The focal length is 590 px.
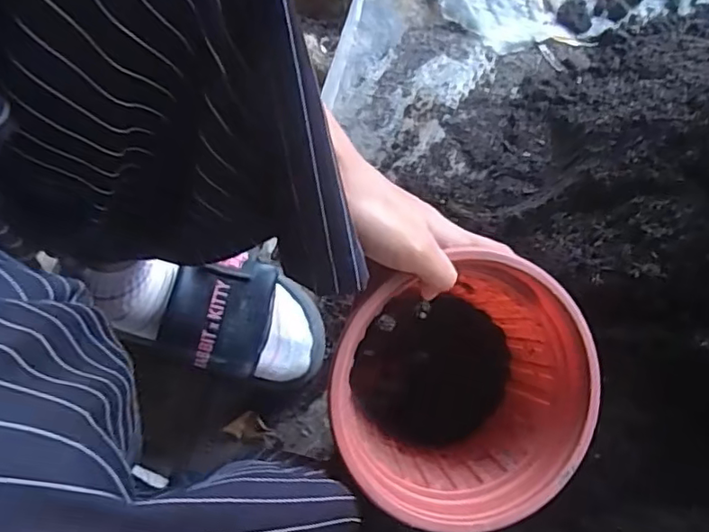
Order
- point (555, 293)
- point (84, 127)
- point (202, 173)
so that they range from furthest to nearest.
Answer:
point (555, 293), point (202, 173), point (84, 127)

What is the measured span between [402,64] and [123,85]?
421 mm

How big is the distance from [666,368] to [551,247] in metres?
0.126

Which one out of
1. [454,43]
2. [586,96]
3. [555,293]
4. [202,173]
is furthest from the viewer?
[454,43]

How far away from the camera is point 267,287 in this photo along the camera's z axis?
49.2 centimetres

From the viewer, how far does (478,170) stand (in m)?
0.554

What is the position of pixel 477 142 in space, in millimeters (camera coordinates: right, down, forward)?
(120, -119, 561)

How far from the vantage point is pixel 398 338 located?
512mm

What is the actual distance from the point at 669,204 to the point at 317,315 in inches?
12.30

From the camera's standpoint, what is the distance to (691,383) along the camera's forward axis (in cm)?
39.3

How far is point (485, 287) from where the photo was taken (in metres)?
0.419

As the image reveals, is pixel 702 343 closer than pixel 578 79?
Yes

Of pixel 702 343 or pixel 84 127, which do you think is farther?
pixel 702 343

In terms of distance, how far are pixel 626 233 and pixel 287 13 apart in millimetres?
309

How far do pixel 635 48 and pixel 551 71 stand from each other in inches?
3.45

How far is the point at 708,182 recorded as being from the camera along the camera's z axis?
387mm

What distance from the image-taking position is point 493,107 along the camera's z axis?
0.574 metres

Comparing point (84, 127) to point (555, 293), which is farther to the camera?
point (555, 293)

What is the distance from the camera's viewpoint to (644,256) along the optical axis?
1.310 ft

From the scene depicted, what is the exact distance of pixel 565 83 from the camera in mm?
567

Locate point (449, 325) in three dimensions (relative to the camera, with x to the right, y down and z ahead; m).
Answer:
(0.084, 0.052, 0.505)

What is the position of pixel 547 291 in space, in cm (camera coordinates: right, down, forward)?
(12.4, 1.6, 36.2)

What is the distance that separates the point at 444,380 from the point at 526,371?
85mm
